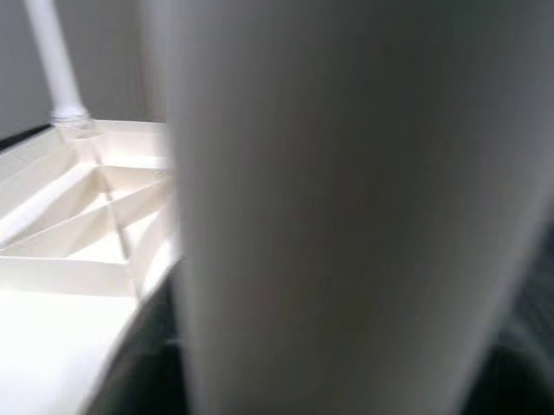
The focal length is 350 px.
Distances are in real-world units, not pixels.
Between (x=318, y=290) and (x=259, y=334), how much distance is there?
0.048 ft

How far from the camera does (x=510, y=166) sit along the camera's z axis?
5.1 cm

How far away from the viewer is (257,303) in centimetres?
6.3

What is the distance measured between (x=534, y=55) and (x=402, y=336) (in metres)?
0.049

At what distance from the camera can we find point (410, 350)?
0.065m

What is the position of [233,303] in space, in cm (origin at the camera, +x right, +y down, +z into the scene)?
(-0.8, 1.9, 6.5)

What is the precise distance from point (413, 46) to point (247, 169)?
0.090 feet

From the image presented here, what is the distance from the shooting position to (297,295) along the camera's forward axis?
0.198ft

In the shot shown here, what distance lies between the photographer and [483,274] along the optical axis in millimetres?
60

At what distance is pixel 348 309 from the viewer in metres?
0.061

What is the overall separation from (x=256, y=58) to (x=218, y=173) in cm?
1.6

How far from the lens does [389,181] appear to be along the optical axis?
5.2 cm

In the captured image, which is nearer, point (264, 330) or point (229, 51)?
point (229, 51)

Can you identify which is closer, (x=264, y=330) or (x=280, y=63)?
(x=280, y=63)

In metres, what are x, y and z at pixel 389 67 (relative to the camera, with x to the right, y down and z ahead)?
(0.015, -0.018, 0.047)

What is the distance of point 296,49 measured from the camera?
0.143ft

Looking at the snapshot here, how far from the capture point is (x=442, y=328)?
6.3 centimetres

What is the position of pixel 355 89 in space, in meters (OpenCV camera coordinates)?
(0.011, -0.015, 0.048)

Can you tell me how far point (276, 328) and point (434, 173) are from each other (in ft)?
0.123
